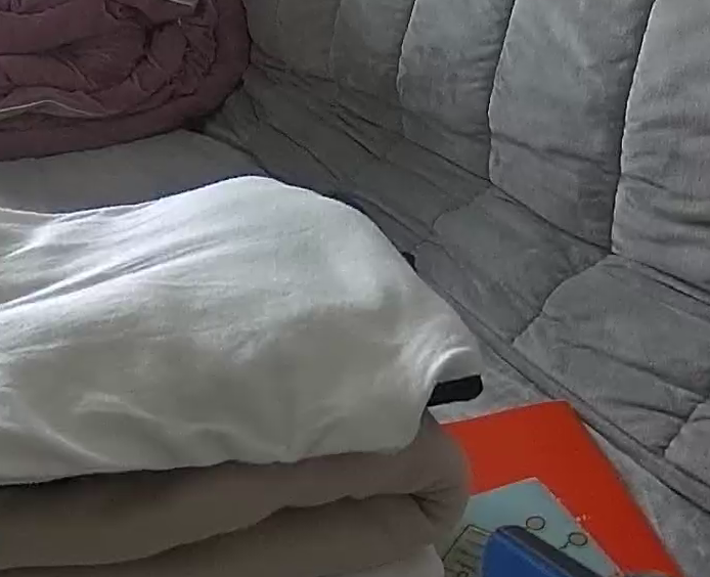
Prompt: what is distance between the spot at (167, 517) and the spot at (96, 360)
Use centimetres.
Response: 5.2 cm

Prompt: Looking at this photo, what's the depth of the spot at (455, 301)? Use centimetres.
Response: 56.6 cm

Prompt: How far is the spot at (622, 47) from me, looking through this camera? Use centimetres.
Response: 48.1 cm

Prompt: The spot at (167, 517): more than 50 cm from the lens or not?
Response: No

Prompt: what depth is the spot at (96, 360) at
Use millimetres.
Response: 219 mm

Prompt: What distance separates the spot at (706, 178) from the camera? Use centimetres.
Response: 42.9 cm

